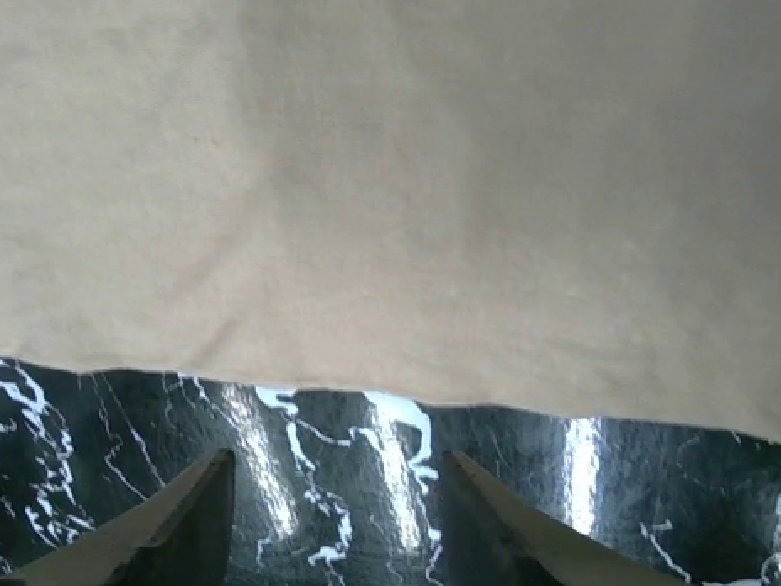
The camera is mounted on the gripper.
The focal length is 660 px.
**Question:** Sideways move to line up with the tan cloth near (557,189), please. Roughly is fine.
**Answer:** Right by 2 in.

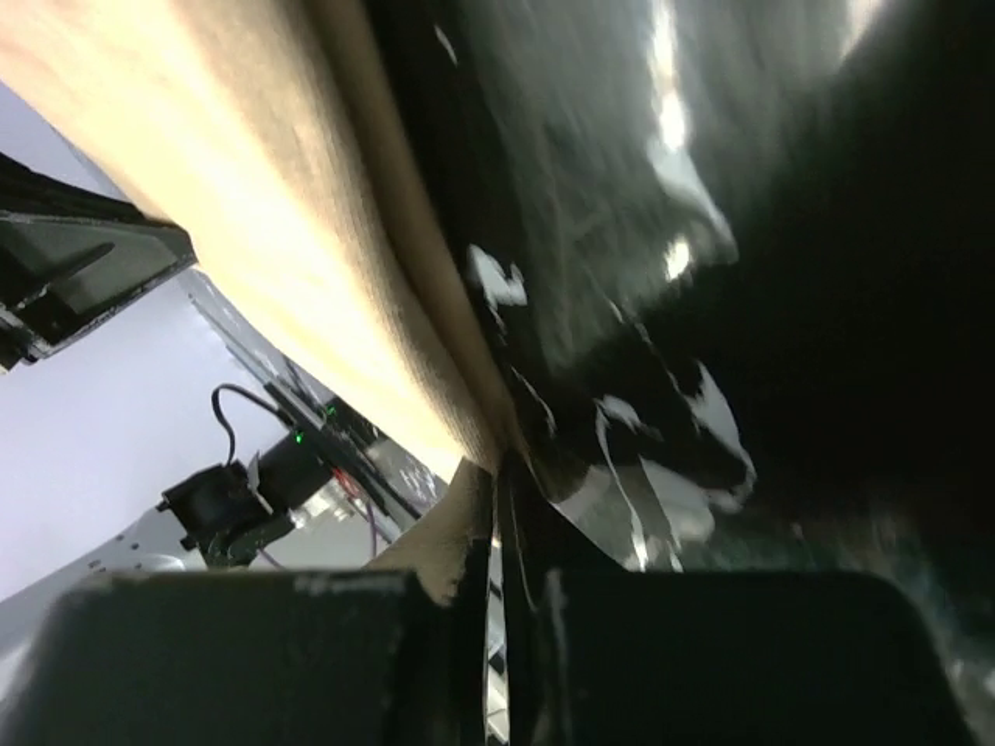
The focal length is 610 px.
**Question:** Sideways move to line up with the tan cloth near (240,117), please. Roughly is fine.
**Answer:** Left by 2 in.

